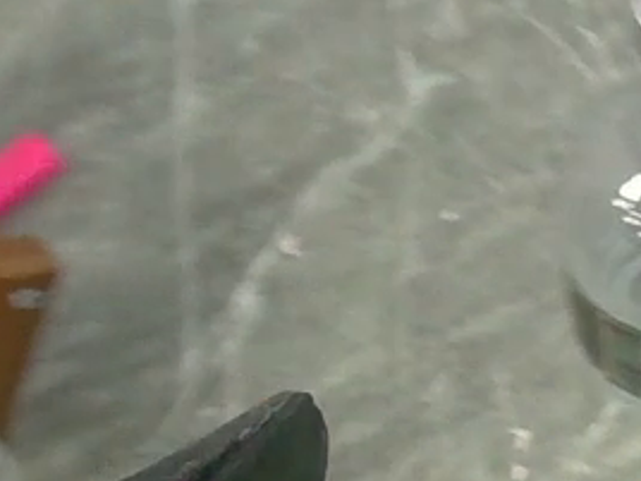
Next, the distance between the spot at pixel (281, 199) and the spot at pixel (206, 307). Measure in millimeters. Reply in plain English. Roughly 63 millimeters.
how far between the spot at pixel (92, 451) and the spot at pixel (44, 106)
Measure in millimeters. Reply in plain English. Just about 190 millimeters.
How far is the spot at pixel (44, 106) from where the picture was taken? Measure in millimeters. Reply in plain English. Estimated at 593 millimeters.
